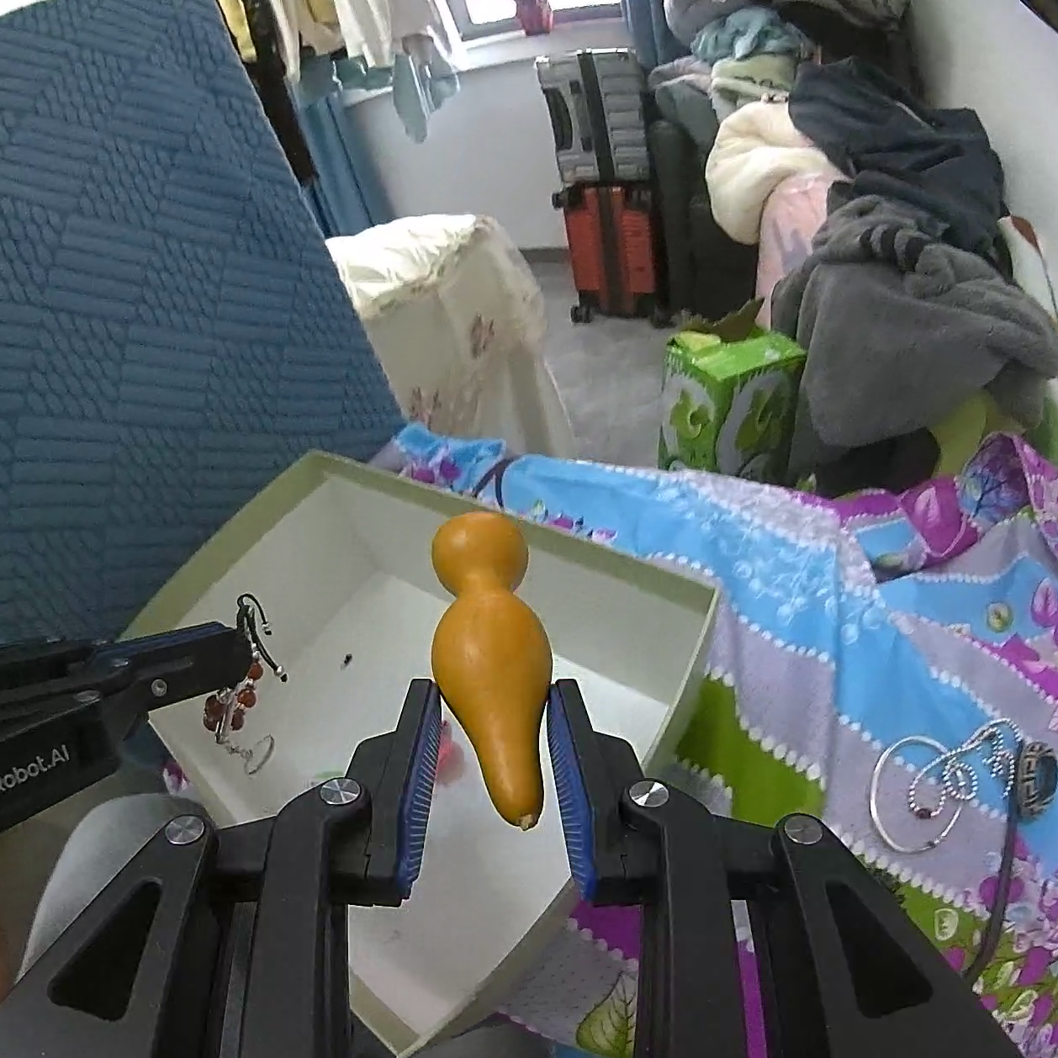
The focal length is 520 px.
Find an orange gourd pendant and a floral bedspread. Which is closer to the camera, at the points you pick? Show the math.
Orange gourd pendant: at (489, 651), depth ≈ 11.2 cm
Floral bedspread: at (871, 621), depth ≈ 23.3 cm
Compare the depths: 11.2 < 23.3
Answer: orange gourd pendant
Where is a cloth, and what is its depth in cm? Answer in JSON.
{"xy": [880, 309], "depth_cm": 37.2}
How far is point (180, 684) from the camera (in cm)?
12.6
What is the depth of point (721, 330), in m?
0.60
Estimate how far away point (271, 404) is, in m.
0.32
